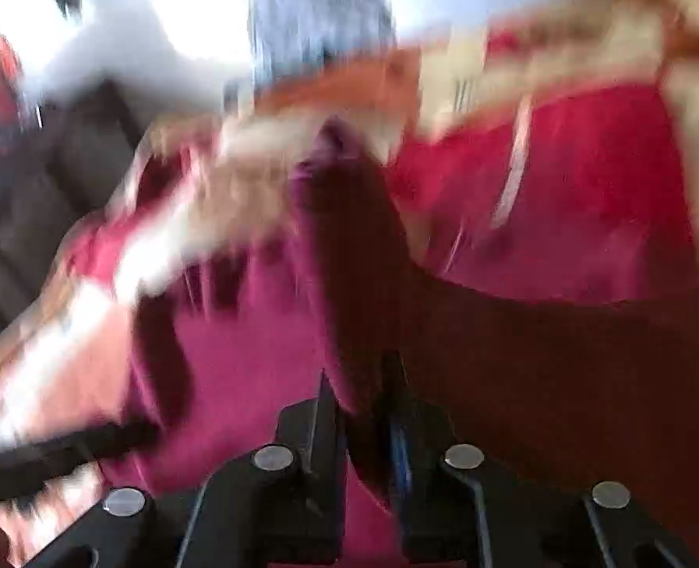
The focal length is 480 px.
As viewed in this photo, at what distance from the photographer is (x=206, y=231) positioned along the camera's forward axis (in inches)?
16.32

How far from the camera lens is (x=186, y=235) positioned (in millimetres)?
421

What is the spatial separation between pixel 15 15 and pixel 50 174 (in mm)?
859

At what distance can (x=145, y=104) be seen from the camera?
5.490ft

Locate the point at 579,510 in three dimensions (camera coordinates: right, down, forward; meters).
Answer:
(0.037, 0.038, 0.066)

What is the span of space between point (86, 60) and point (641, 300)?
6.874 ft

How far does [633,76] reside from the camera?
30.1cm

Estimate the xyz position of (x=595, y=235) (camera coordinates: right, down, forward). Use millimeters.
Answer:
(132, -24, 231)

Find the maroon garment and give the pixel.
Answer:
(355,247)

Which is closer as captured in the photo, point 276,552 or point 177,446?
point 276,552

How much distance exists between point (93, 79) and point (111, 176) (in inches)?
17.78

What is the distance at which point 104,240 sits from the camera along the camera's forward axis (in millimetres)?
548

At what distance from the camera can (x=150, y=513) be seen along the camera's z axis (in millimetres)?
66

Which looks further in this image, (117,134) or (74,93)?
(117,134)

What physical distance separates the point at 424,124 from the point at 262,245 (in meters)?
0.224

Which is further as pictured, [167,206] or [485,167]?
[167,206]

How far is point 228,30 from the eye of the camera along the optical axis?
51.79 inches

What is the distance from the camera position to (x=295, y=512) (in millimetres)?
73
